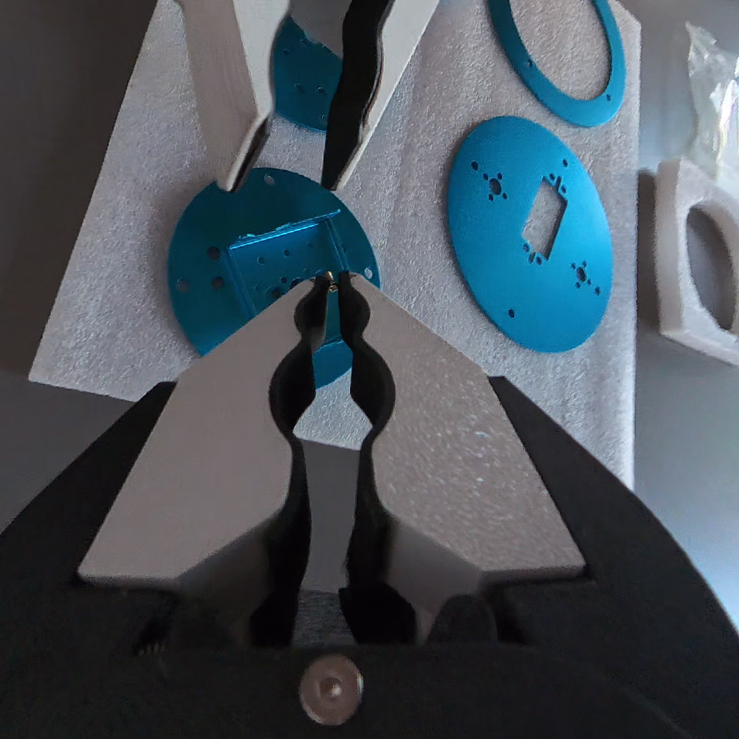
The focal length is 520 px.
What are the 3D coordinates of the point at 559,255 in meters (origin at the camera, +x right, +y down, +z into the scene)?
(0.096, -0.059, 0.268)

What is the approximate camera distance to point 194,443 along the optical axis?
8.2cm

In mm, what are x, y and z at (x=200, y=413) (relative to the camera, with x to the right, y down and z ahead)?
(-29, 7, 88)

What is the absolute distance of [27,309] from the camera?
14.0 cm

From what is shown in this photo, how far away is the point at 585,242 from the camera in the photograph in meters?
0.281

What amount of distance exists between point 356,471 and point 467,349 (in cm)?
7.4

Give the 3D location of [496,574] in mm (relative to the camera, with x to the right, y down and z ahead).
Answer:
(15, 25, 67)

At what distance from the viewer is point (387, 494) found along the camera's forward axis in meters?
0.076

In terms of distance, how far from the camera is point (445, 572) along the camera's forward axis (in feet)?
0.226

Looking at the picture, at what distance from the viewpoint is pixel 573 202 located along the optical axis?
27.8cm

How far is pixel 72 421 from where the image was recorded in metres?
0.144

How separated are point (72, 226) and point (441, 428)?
0.127 m

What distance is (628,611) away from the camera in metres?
0.065

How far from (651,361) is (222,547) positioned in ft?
1.020

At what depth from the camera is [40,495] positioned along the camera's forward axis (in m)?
0.074
